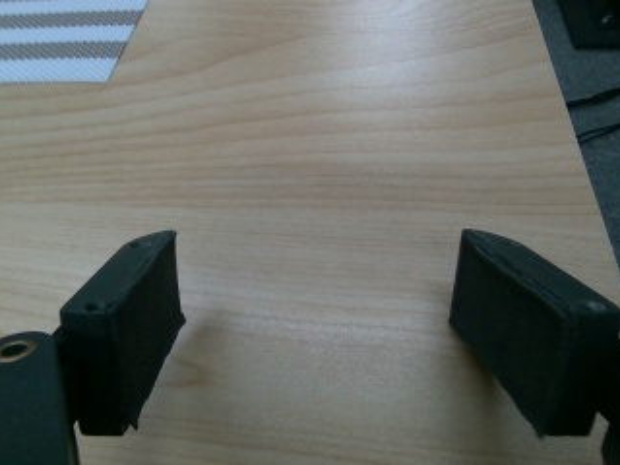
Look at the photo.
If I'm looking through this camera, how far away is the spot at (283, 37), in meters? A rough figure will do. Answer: 0.17
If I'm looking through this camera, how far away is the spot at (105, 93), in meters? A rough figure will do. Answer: 0.16
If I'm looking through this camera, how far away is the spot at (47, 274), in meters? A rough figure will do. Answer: 0.12
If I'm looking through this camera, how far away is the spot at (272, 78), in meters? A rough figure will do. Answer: 0.16
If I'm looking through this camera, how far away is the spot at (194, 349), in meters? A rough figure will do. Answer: 0.11
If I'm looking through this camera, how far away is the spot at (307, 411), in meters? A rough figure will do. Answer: 0.10
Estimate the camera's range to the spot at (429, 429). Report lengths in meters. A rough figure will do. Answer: 0.09
